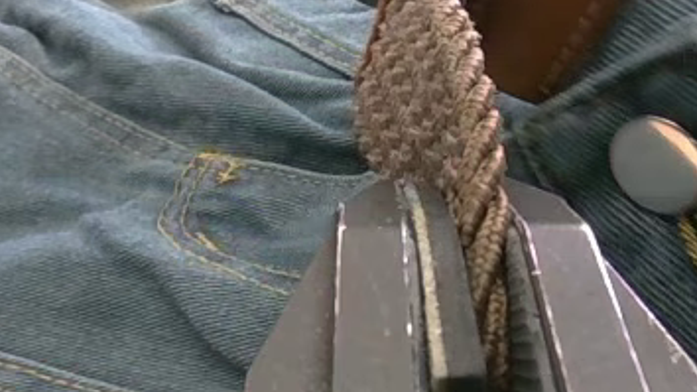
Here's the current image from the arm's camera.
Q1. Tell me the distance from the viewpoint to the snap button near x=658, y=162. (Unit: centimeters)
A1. Approximately 11 cm.

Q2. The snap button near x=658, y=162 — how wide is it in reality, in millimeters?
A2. Approximately 16 mm.

